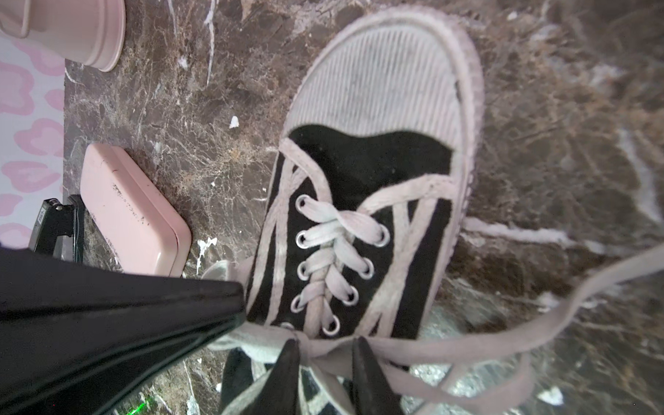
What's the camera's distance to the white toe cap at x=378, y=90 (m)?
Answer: Looks like 0.094 metres.
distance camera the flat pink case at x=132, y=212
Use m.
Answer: Looks like 0.212 metres.
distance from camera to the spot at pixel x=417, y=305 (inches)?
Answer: Depth: 3.5 inches.
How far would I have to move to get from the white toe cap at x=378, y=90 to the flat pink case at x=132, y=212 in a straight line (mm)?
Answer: That's roughly 231 millimetres.
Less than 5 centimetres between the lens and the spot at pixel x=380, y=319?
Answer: No.
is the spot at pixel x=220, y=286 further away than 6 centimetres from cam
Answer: Yes.
